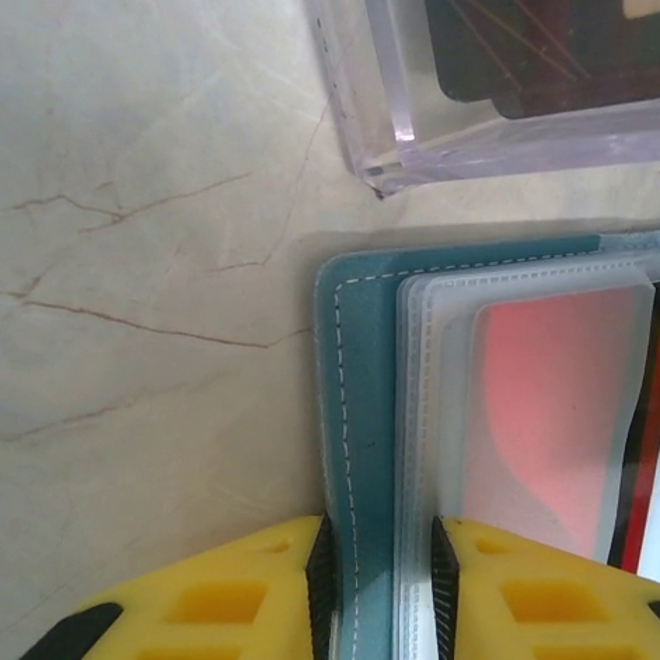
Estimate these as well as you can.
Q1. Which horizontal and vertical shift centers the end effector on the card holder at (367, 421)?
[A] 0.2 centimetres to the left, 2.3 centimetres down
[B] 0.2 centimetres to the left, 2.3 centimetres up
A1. [B]

